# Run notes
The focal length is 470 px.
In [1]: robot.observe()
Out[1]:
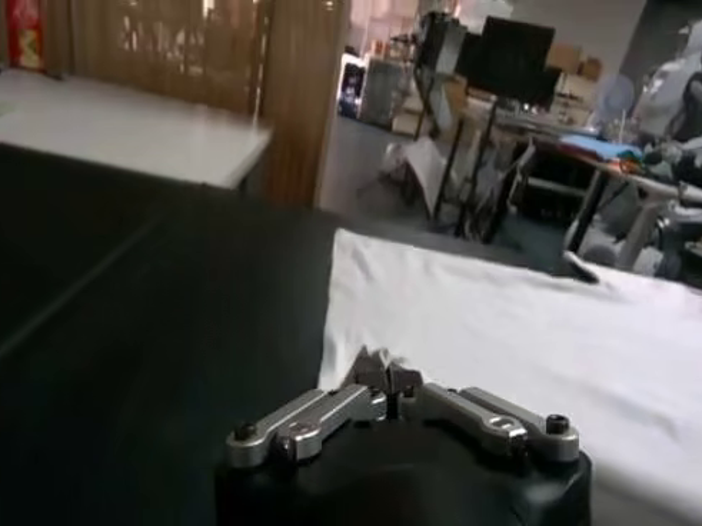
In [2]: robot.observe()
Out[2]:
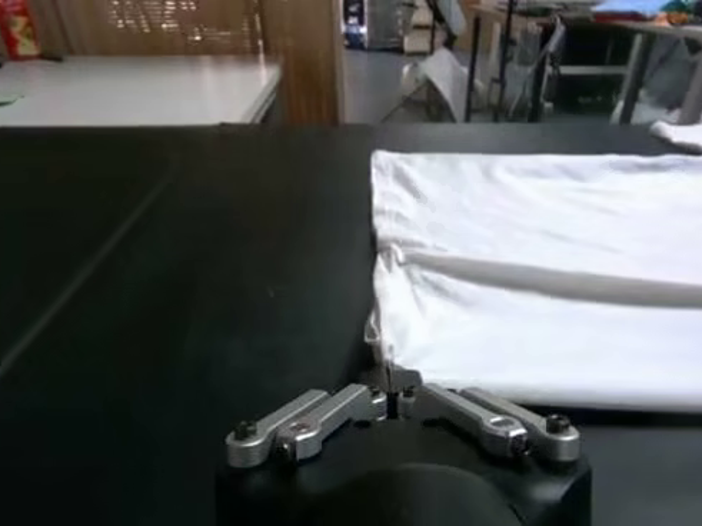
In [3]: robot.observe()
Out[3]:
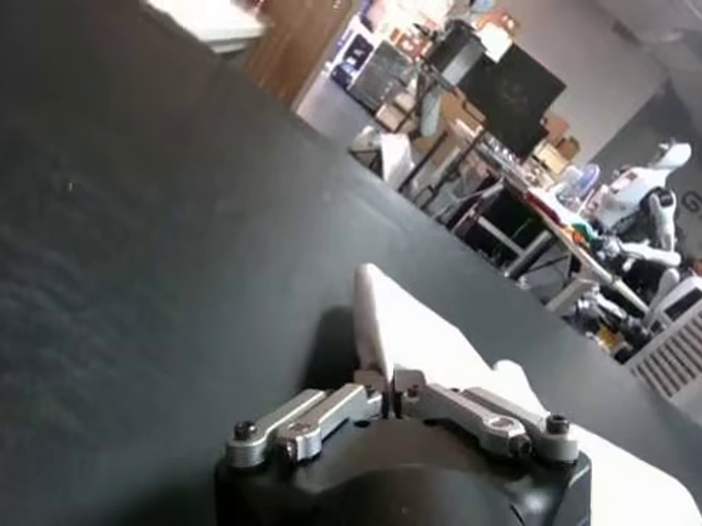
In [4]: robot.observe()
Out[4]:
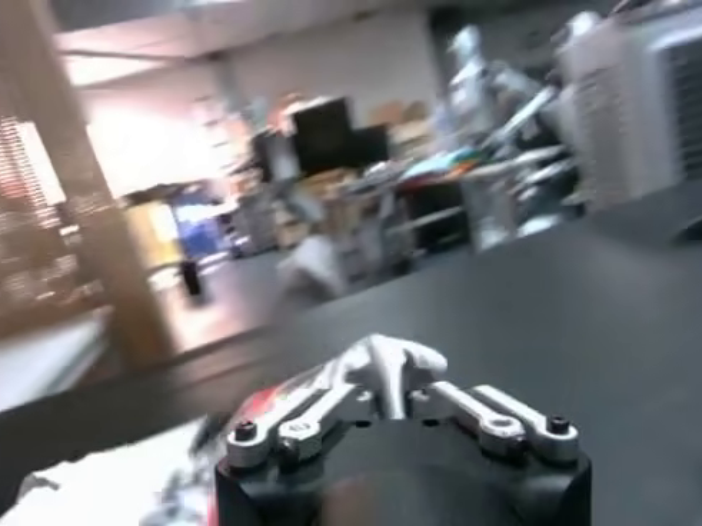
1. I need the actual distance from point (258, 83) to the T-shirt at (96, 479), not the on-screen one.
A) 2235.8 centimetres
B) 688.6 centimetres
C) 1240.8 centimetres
B)
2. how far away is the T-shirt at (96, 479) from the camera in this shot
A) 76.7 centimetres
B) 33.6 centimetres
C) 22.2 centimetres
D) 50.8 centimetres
B)
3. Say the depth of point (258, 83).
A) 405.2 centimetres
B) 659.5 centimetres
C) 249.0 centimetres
B)
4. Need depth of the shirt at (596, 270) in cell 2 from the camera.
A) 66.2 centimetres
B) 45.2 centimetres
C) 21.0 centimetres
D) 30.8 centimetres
D)
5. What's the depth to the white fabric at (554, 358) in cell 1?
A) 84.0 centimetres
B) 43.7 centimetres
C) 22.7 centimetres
B)
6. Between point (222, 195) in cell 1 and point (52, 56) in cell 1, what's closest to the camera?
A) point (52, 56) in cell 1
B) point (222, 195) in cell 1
B)
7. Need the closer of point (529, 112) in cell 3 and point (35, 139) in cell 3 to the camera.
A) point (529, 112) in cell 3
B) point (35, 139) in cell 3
B)
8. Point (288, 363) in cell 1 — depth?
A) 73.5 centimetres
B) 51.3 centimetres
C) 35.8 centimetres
C)
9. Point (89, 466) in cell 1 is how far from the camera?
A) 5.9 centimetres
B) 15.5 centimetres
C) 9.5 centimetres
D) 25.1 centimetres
D)
